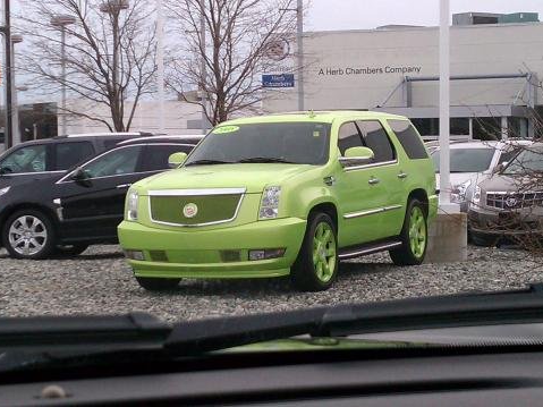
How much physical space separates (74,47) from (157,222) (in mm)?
17517

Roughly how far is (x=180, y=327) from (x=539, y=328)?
2.81 ft

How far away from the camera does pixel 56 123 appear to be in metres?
41.2

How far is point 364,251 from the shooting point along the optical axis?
10197 millimetres

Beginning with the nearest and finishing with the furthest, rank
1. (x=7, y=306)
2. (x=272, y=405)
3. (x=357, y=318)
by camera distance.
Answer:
(x=272, y=405) → (x=357, y=318) → (x=7, y=306)

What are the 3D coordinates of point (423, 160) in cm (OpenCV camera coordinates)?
(177, -50, 1162)

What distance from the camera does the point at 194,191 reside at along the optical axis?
886cm

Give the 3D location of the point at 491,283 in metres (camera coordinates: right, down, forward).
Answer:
(2.16, 0.79, 9.77)

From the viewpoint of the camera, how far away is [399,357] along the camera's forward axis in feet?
6.98

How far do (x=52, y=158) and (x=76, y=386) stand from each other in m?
13.5

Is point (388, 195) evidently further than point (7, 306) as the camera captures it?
Yes

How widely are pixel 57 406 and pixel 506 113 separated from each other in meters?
32.9

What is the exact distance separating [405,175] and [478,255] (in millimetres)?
2319

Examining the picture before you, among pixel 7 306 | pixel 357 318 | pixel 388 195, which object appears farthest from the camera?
pixel 388 195

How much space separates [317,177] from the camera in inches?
367

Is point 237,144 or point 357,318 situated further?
point 237,144

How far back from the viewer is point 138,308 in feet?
28.5

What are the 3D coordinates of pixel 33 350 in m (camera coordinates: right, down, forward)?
(-0.47, 0.29, 1.94)

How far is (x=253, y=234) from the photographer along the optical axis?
871 cm

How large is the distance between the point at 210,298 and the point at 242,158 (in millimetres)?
1555

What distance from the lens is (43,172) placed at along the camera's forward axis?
49.2 feet

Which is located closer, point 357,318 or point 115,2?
point 357,318

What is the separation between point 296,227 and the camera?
8802 millimetres
